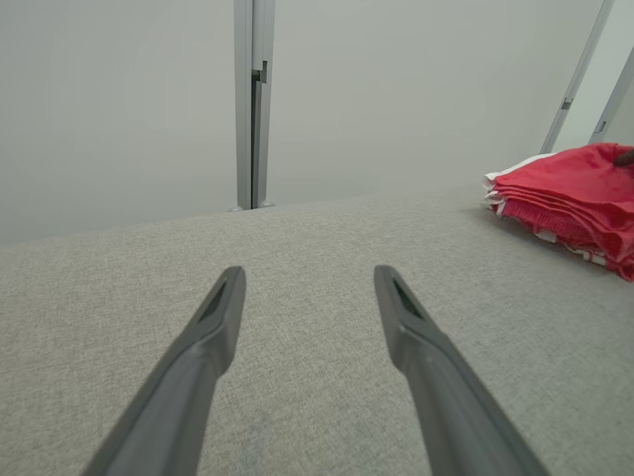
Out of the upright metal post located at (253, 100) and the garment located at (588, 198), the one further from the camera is the upright metal post.
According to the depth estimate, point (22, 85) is 414 millimetres from the camera.
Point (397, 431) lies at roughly 146 millimetres from the camera.
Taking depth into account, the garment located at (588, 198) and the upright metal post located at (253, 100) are 537 millimetres apart.
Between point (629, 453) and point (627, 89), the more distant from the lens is point (627, 89).
